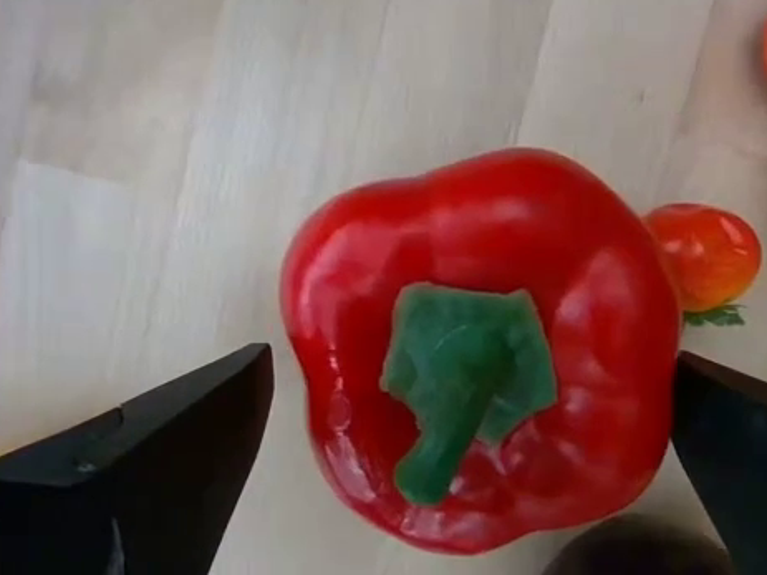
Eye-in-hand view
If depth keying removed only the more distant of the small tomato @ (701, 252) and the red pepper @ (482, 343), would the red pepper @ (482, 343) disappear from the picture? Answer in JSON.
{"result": "no"}
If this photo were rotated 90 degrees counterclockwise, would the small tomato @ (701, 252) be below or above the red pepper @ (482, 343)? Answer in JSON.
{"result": "above"}
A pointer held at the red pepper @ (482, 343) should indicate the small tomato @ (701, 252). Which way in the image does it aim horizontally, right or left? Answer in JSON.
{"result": "right"}
